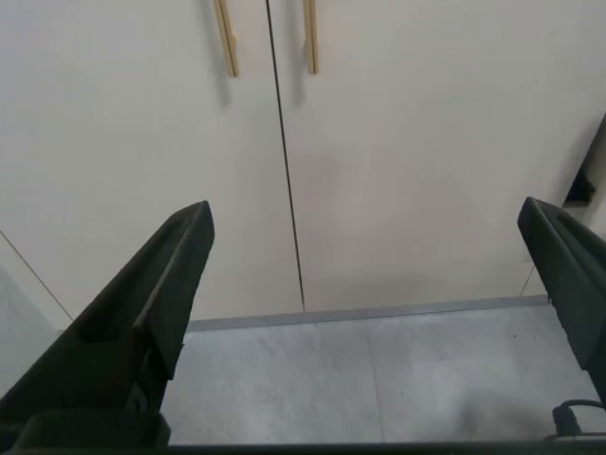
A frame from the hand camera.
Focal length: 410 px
Taking depth into account, the double cabinet doors near [289, 152] and the spot at pixel [46, 303] are 48.2 cm apart.
Looking at the spot at pixel [46, 303] and the spot at pixel [604, 114], what sits nearer the lens is the spot at pixel [604, 114].
The segment joining the spot at pixel [585, 43] and the spot at pixel [33, 41] has a length of 56.8 cm.
